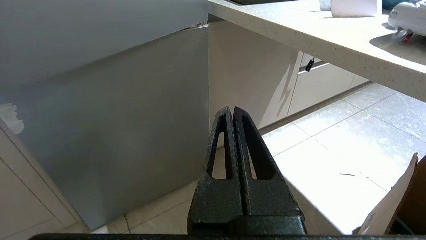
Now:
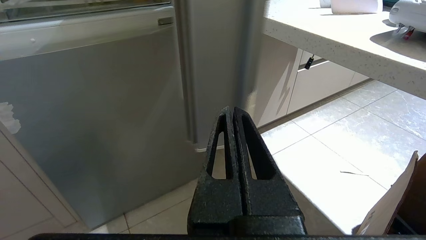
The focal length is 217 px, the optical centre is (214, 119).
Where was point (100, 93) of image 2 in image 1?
[102, 94]
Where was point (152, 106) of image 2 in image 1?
[153, 107]
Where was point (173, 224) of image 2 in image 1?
[174, 225]
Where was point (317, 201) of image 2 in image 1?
[317, 203]
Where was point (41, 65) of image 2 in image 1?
[44, 66]
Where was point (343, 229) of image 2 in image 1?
[343, 231]
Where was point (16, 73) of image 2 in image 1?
[20, 74]
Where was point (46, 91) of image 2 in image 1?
[49, 92]
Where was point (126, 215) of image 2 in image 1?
[127, 216]
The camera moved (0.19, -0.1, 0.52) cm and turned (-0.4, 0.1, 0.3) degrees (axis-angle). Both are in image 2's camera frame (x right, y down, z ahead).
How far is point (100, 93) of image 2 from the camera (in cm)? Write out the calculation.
Match in image 1: (102, 94)
Lens distortion: small
With the camera's turn undone = (102, 94) rotated by (0.4, -0.1, -0.3) degrees = (101, 93)
Shift in x = 101 − 100 = 1 px, too small to triangulate
Depth ≈ 68.0 cm
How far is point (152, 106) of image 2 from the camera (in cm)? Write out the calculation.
Match in image 1: (153, 107)
Lens distortion: small
With the camera's turn undone = (153, 107) rotated by (0.4, -0.1, -0.3) degrees = (153, 106)
Shift in x = 153 − 152 = 1 px, too small to triangulate
Depth ≈ 81.6 cm
